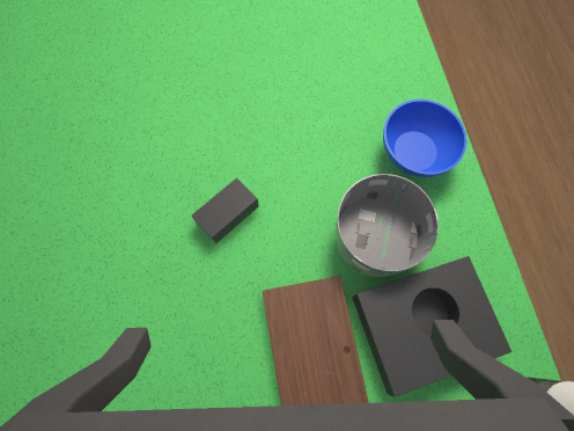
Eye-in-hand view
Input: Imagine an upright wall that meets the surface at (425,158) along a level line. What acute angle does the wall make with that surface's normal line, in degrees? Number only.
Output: 0
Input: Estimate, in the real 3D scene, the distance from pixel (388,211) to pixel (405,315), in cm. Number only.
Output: 11
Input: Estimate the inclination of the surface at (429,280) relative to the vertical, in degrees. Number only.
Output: 89
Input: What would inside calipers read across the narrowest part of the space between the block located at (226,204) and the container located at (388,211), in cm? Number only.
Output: 8
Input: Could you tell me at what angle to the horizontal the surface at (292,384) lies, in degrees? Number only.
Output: 0
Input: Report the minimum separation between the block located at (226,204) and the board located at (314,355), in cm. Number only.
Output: 7
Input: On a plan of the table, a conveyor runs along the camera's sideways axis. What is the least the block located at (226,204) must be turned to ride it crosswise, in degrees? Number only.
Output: 46
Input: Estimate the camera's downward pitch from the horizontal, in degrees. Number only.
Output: 71
